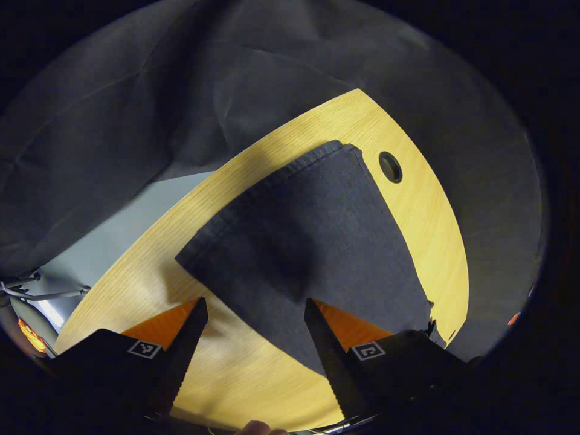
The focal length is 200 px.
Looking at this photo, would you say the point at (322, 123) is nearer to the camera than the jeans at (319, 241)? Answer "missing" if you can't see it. nope
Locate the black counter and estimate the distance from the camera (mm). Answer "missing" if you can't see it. missing
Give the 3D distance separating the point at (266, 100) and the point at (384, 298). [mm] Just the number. 619
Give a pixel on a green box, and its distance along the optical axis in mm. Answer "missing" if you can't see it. missing
